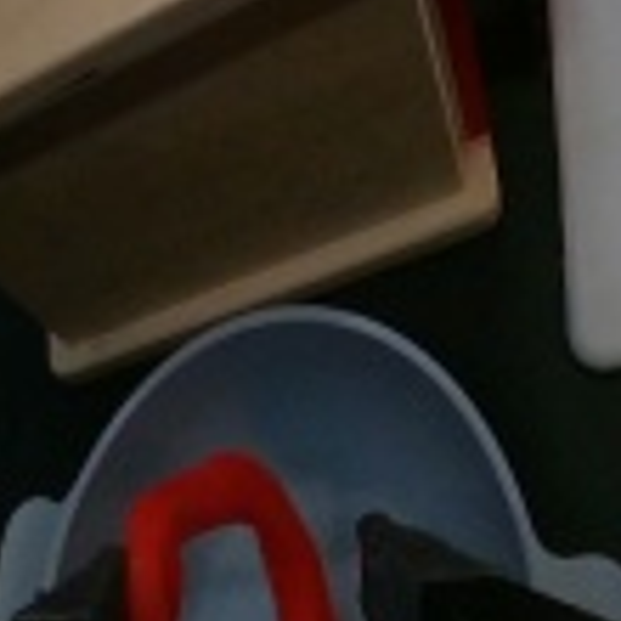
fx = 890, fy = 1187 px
Prompt: What's the camera's distance to the surface at (443, 573)? [cm]
Response: 11.7

Prompt: Which one is closer up, the surface at (98, 341) or the surface at (493, 573)?
Response: surface at (493, 573)

Prompt: So how far away from us is the surface at (285, 296) in this picture? [cm]
Response: 25.9

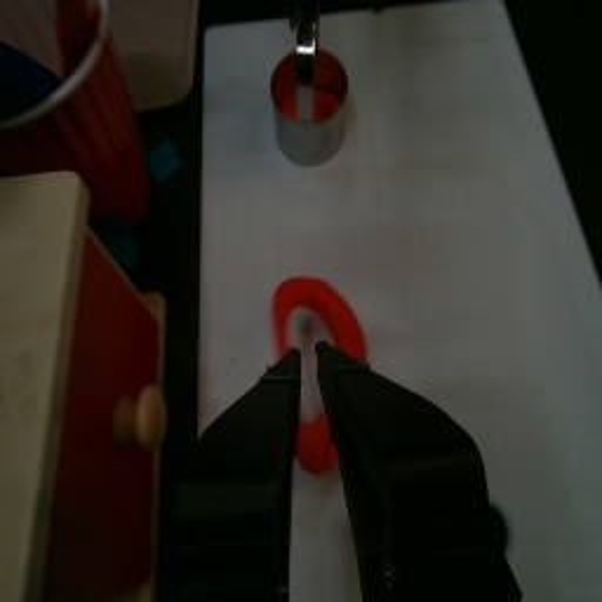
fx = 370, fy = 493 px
Prompt: What's the camera's distance to the surface at (579, 255)? [cm]
Response: 23.9

Prompt: Which one is closer up, the surface at (118, 151) or the surface at (497, 22)?
Response: surface at (118, 151)

Prompt: So how far away from us is the surface at (1, 231) in this picture? [cm]
Response: 14.5

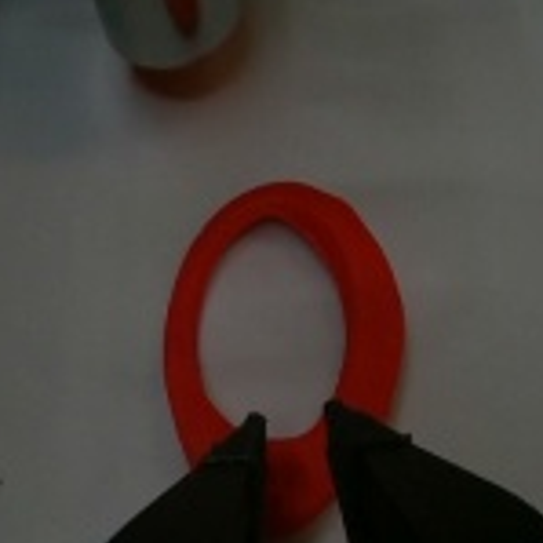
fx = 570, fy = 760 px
Prompt: What's the camera's distance to the surface at (227, 522)? [cm]
Response: 8.8

Prompt: Which one is closer up, the surface at (442, 541) or the surface at (512, 358)?
Response: surface at (442, 541)

Prompt: So how far away from us is the surface at (56, 1) in this picture? [cm]
Response: 24.5

